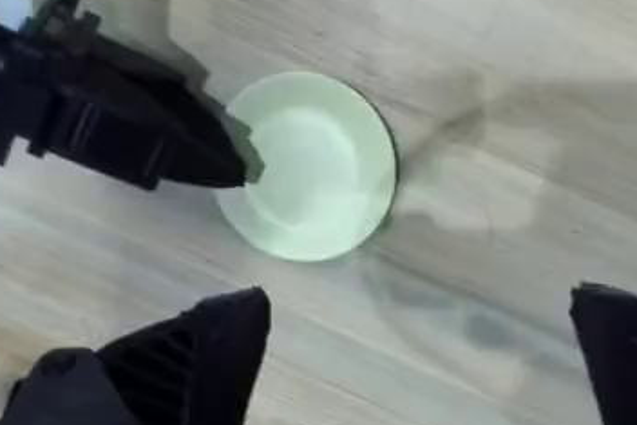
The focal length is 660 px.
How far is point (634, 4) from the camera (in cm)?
37.3
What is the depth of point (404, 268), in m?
0.419
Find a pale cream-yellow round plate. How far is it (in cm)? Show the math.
Location: (310, 212)
Edge pixels: (297, 258), (319, 77)
Span in pixels = √((319 - 297)² + (258 - 77)²) = 182 px
Physical span ≈ 11.1 cm
Depth = focal length × physical span / span in pixels = 660 × 11.1 / 182 = 40.3 cm
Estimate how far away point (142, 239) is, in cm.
43.0
